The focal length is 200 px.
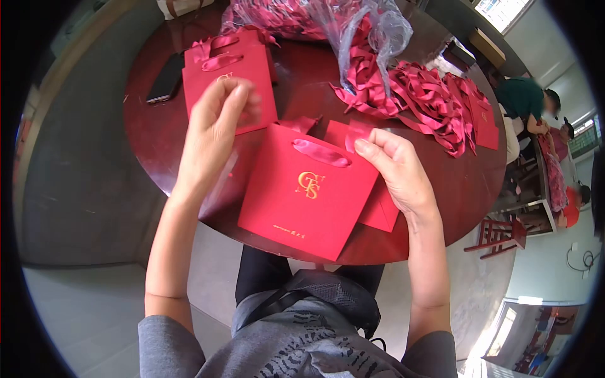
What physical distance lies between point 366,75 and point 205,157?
32.6 cm

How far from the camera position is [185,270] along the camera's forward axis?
0.21m

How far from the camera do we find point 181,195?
0.510 feet

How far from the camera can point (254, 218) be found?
0.24 meters

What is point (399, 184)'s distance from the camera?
0.19 m

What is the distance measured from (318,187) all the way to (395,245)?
0.17m

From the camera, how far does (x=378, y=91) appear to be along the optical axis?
0.29 meters

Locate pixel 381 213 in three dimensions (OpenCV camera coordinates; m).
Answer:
(0.102, 0.032, 0.267)

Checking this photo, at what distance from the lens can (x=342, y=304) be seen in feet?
1.20

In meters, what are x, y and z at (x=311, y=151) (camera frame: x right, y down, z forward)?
(0.000, -0.044, 0.209)

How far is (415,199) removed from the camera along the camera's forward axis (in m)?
0.18

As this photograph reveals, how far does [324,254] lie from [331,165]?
117mm

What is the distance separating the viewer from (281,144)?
0.21m

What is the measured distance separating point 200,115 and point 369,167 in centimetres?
18.7

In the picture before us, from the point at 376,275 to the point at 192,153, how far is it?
605 mm

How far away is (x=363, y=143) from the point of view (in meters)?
0.21

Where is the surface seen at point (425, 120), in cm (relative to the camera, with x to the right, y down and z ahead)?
(24.0, -14.9, 33.4)

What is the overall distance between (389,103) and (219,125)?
0.28m
